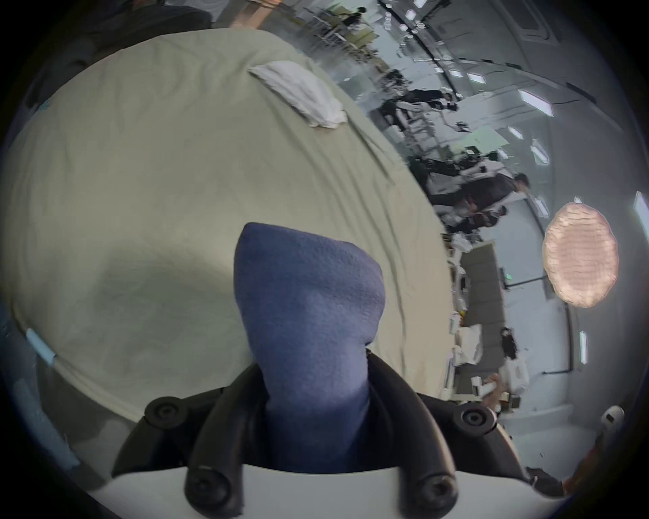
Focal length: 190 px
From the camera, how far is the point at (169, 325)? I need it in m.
around 0.140 m
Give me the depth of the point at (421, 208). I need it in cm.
around 86.2 cm
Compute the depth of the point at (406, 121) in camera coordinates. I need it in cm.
around 292.4 cm
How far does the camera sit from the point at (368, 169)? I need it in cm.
around 51.5 cm
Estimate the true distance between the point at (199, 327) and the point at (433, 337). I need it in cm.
around 76.1 cm
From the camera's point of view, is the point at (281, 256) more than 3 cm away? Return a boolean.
true
